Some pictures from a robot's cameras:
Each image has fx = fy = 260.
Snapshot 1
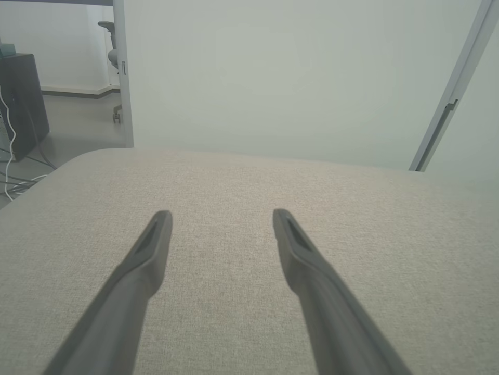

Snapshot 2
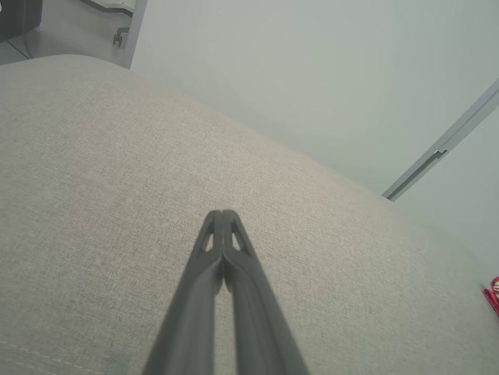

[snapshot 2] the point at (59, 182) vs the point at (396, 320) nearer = point at (59, 182)
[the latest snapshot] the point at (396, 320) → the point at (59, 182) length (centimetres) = 35.4
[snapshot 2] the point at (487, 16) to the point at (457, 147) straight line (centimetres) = 37.1
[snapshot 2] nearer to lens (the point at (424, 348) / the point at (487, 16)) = point at (424, 348)
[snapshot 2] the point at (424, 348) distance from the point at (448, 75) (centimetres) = 75.1
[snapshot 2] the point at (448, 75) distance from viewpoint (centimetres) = 72.7
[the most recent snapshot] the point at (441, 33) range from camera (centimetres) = 66.7
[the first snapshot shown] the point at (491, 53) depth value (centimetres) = 75.4
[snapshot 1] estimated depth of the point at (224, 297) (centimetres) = 23.5
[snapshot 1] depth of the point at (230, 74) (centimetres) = 71.6
